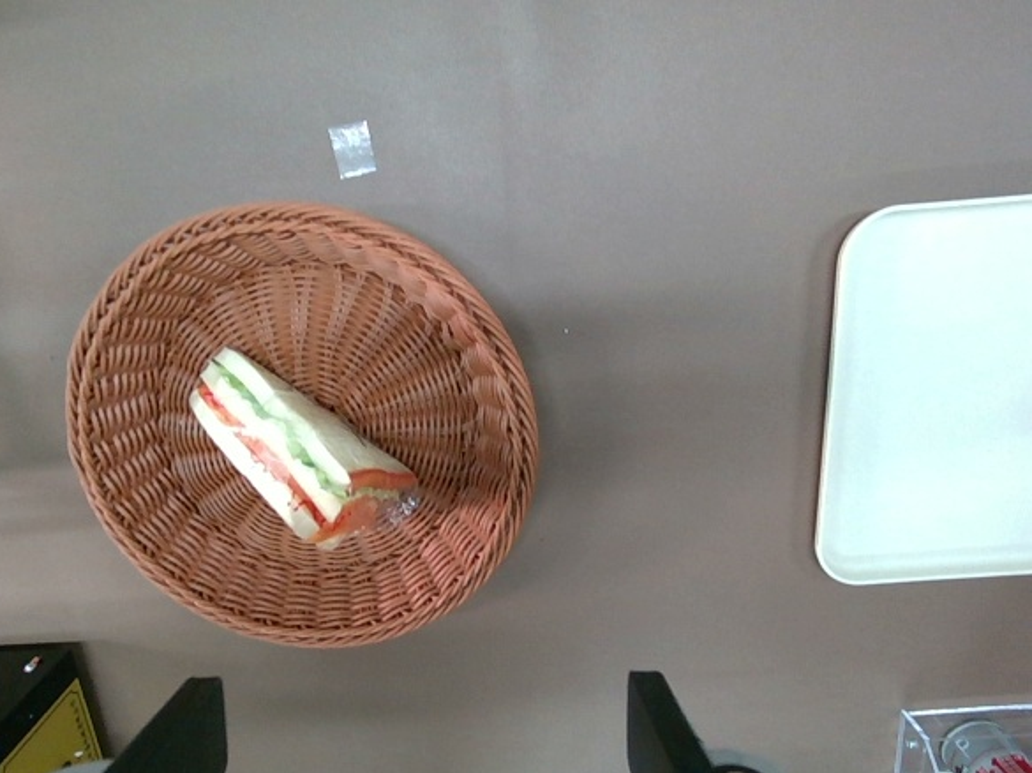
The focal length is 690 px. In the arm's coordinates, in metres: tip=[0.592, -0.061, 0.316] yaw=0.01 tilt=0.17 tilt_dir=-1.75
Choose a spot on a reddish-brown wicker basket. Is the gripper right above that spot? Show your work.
Reddish-brown wicker basket: pixel (150, 318)
Going straight down, the gripper lands at: (465, 364)
Gap right in the picture ≈ -0.199 m
Gap up in the picture ≈ 0.032 m
Picture right, in the arm's axes = (cos(yaw), sin(yaw)) = (cos(0.01), sin(0.01)) = (1.000, 0.010)
Picture up, in the arm's axes = (-sin(yaw), cos(yaw)) = (-0.010, 1.000)
Move = gap right × picture right + gap up × picture up = -0.199 × (1.000, 0.010) + 0.032 × (-0.010, 1.000) = (-0.199, 0.030) m
New position = tip + move = (0.592, -0.061) + (-0.199, 0.030) = (0.393, -0.031) m
Distance to move = √((-0.199)² + 0.030²) = 0.201 m
Lined up (within 0.02 m)? 0.201 ≥ 0.02, so no
